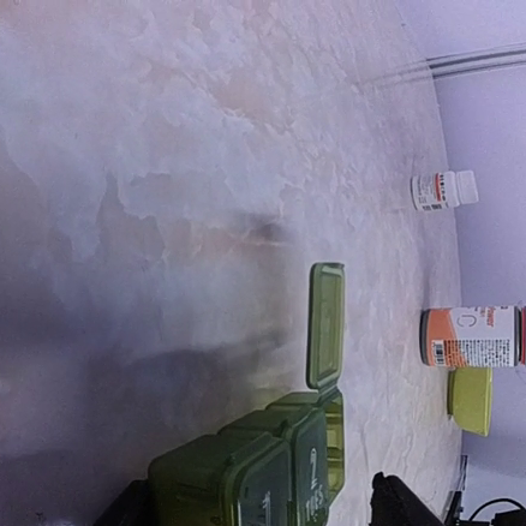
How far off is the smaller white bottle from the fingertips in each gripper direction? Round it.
17 centimetres to the right, 2 centimetres up and 28 centimetres forward
